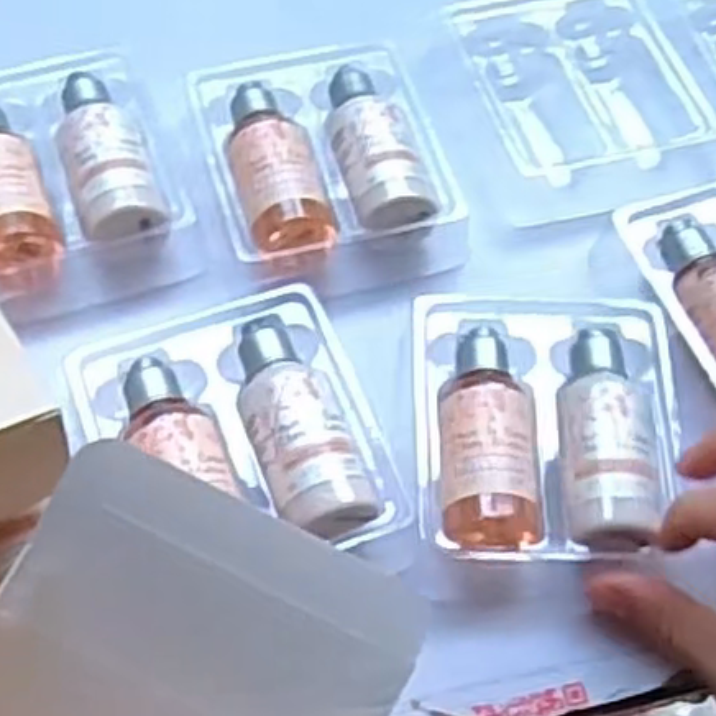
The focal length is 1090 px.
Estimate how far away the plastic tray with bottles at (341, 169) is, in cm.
41.0
